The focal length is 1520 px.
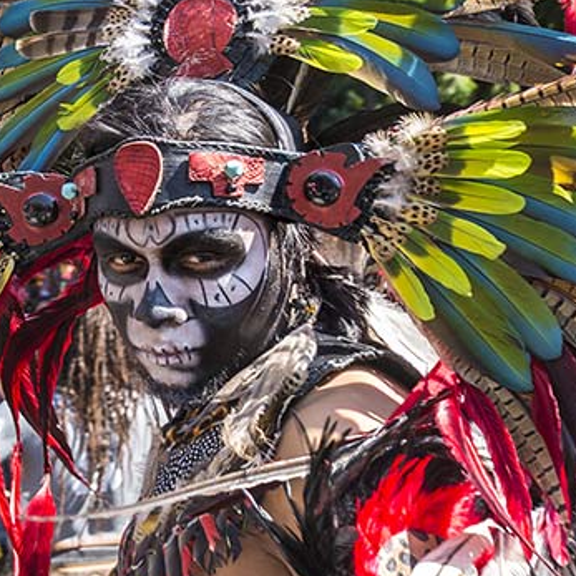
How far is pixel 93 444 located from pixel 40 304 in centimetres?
183

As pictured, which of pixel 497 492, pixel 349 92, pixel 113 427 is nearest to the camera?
pixel 497 492

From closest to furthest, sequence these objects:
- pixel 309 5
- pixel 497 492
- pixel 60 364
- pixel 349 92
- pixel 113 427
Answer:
pixel 497 492 → pixel 309 5 → pixel 60 364 → pixel 113 427 → pixel 349 92

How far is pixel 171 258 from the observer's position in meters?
2.03

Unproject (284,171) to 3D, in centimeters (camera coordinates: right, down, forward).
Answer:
(0, -15, 202)

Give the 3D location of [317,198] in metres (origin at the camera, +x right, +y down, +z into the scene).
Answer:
(0.04, -0.12, 1.99)

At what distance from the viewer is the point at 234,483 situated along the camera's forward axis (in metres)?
1.85

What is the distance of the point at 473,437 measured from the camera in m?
1.78

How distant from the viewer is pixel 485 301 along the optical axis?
1.85 m

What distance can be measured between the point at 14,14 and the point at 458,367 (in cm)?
82

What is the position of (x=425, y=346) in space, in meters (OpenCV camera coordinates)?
(0.22, 0.09, 2.37)

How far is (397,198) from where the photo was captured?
1.96 meters

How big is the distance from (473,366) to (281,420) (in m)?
0.28

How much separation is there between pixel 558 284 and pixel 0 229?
0.80m

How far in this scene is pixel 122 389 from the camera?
14.5 ft

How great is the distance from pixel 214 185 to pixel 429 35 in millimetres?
340

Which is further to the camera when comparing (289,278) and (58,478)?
(58,478)

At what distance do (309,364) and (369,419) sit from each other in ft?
0.51

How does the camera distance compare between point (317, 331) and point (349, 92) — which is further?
point (349, 92)

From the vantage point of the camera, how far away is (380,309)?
2.34 m

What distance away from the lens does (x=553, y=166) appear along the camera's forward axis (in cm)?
184

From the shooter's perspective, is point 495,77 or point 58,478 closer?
point 495,77

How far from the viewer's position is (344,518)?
1.76 meters
